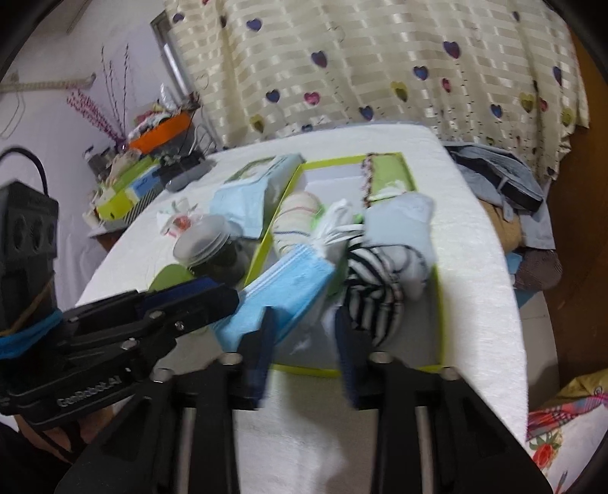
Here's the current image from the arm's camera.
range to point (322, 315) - 18.1 cm
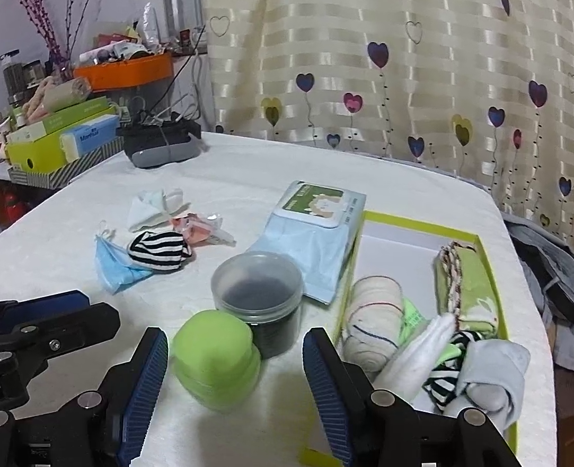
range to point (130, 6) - 76.8 cm
